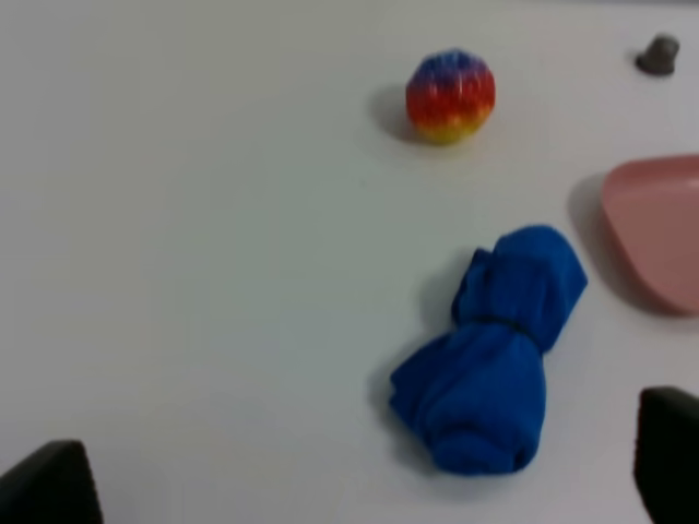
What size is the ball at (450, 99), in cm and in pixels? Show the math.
Real size ~ 7.2 cm
Opposite edges: (450, 50), (450, 142)
Size in pixels = 142 - 50 = 92 px
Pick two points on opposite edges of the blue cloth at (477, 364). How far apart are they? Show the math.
Real size ~ 15.4 cm
Opposite edges: (446, 470), (518, 230)
Size in pixels = sqrt((518 - 446)**2 + (470 - 230)**2) = 251 px
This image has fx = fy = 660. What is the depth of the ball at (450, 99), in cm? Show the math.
Depth = focal length * real size / size in pixels = 660 * 7.2 / 92 = 51.7 cm
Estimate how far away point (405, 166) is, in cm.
53.6
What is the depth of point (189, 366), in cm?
41.1
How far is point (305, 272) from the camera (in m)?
0.462
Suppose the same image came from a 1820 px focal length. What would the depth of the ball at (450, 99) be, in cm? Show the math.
Depth = focal length * real size / size in pixels = 1820 * 7.2 / 92 = 142.4 cm
